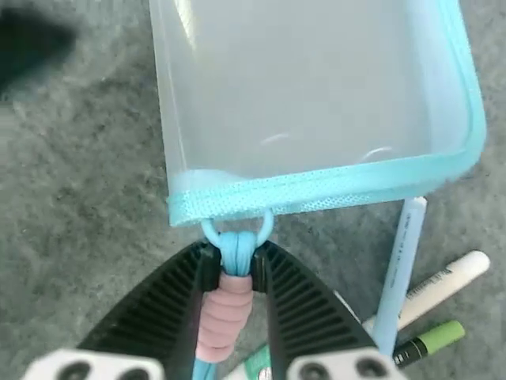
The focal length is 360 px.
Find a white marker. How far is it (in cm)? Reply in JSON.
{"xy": [443, 286], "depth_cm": 18.7}
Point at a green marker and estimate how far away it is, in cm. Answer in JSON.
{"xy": [431, 340], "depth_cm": 18.9}
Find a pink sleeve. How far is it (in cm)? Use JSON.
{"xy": [224, 313], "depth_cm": 12.9}
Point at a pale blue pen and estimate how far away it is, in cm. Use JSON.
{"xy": [399, 269], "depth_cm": 17.9}
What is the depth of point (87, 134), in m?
0.173
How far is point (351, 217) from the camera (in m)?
0.188
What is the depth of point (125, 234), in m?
0.178
